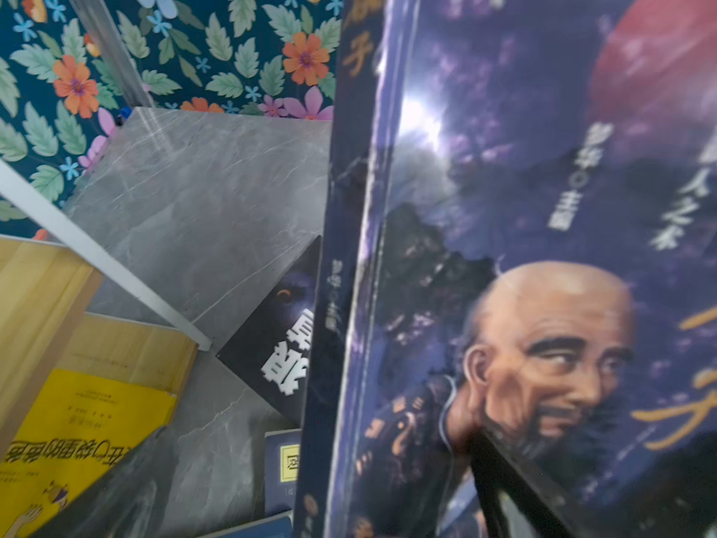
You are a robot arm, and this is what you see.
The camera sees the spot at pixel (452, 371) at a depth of 9 cm.
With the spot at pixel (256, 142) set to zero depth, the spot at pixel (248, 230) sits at -10 cm.
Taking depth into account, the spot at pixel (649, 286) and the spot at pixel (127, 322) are 43 cm apart.
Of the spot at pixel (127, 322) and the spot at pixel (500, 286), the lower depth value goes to the spot at pixel (500, 286).
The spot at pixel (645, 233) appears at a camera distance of 9 cm.
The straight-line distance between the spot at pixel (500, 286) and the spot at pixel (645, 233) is 4 cm.
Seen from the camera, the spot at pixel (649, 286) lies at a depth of 9 cm.
